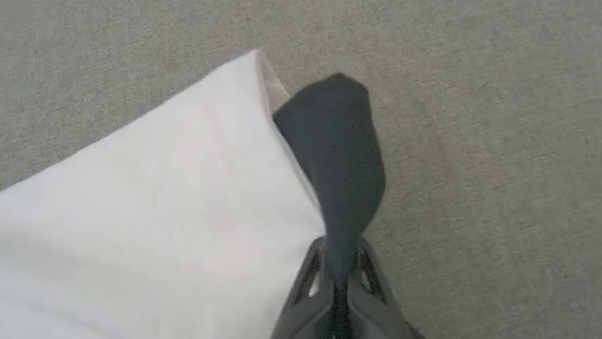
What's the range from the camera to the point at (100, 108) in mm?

206

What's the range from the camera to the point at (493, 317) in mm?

136

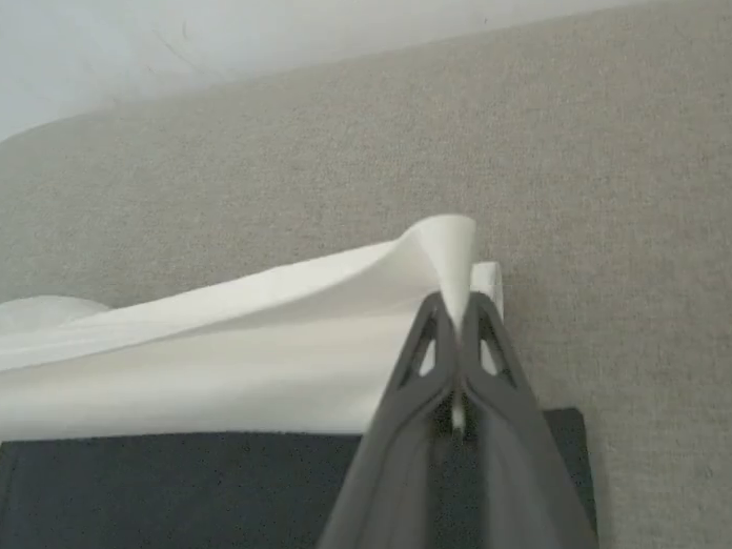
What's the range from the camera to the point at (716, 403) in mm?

196

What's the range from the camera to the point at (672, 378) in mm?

207

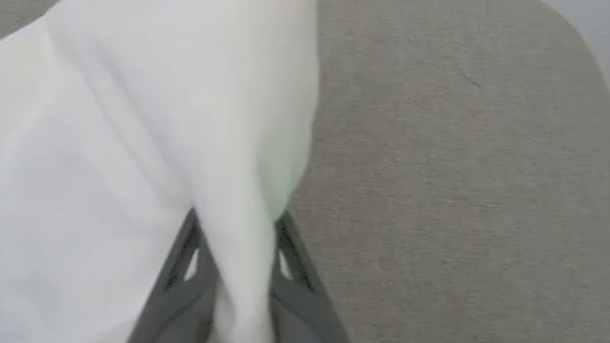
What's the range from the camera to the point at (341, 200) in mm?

258

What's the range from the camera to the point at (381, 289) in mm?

245

